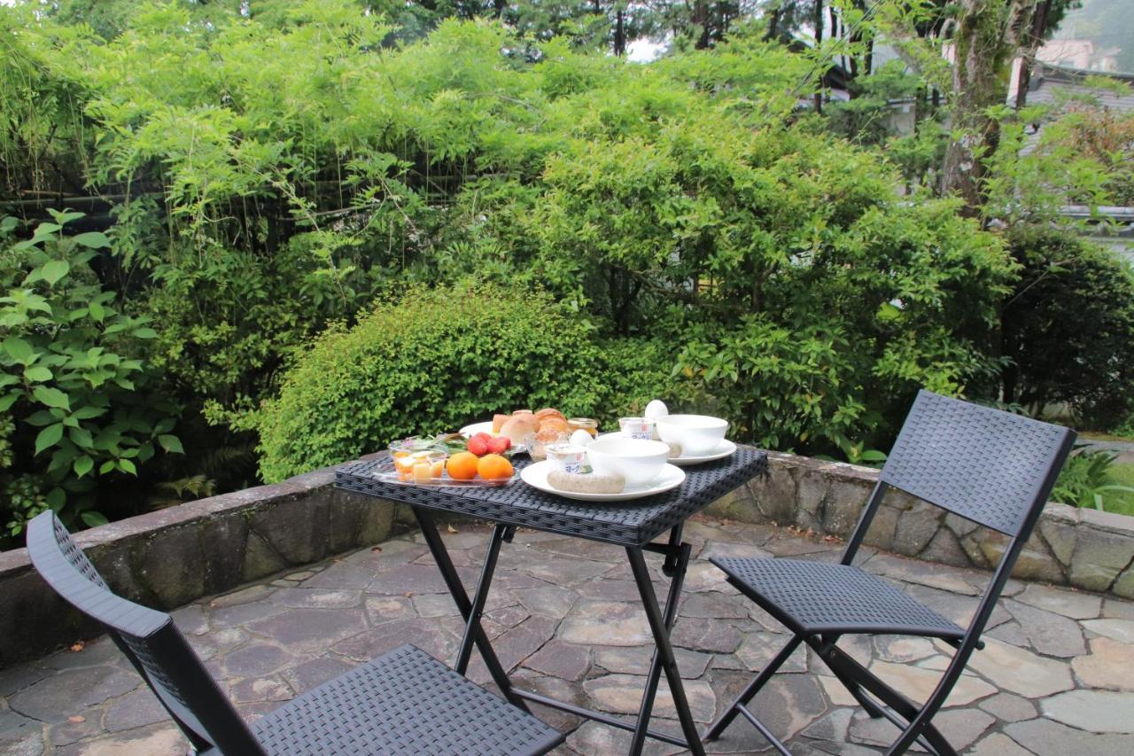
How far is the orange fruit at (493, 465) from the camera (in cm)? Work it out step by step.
Edge pixels: (476, 467), (513, 467)
Actual size ≈ 8.9 cm
Apparent size = 513 − 476 = 37 px
Focal length ≈ 780 px
Depth = focal length × actual size / apparent size = 780 × 8.9 / 37 = 187.6 cm
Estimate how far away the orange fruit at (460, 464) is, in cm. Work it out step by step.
Edge pixels: (445, 466), (477, 466)
Actual size ≈ 7.8 cm
Apparent size = 477 − 445 = 32 px
Depth = focal length × actual size / apparent size = 780 × 7.8 / 32 = 190.1 cm
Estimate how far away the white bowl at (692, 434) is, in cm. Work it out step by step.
Edge pixels: (656, 430), (727, 430)
Actual size ≈ 18.8 cm
Apparent size = 727 − 656 = 71 px
Depth = focal length × actual size / apparent size = 780 × 18.8 / 71 = 206.5 cm
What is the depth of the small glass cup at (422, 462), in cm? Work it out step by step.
Edge pixels: (391, 456), (448, 456)
Actual size ≈ 14.1 cm
Apparent size = 448 − 391 = 57 px
Depth = focal length × actual size / apparent size = 780 × 14.1 / 57 = 192.9 cm
